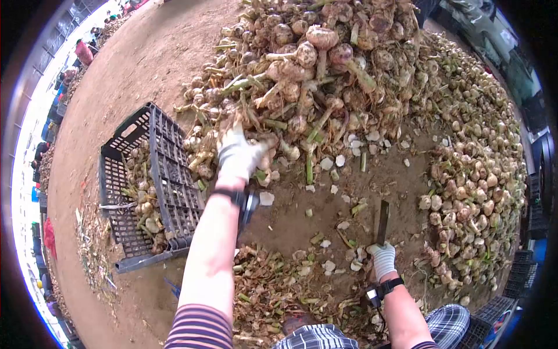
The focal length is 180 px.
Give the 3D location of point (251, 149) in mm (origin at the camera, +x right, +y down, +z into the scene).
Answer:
(-60, -61, 357)

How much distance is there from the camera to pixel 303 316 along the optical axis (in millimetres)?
429

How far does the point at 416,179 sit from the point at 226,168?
1.935 feet

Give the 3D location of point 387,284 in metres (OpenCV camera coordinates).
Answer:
(0.264, 0.259, 0.331)

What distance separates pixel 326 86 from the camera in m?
0.417

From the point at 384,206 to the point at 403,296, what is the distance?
0.254m

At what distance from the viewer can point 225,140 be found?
0.375 meters

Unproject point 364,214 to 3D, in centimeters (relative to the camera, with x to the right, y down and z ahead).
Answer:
(25.1, 10.5, 48.8)

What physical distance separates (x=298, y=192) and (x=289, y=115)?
0.711ft

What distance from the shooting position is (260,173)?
0.486m

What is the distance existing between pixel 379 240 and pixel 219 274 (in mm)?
432

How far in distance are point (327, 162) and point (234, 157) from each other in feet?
0.912

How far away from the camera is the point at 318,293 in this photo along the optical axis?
1.499 ft

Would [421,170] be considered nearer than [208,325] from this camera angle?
No

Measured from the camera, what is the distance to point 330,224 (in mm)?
492

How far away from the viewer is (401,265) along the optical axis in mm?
441

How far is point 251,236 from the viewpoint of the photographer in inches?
19.93

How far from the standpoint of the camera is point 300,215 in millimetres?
507

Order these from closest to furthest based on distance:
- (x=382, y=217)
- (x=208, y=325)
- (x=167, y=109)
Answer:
(x=208, y=325) → (x=382, y=217) → (x=167, y=109)

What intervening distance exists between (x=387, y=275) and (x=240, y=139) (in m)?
0.484

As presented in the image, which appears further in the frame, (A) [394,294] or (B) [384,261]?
(B) [384,261]

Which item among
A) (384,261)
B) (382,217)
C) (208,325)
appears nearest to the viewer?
(208,325)
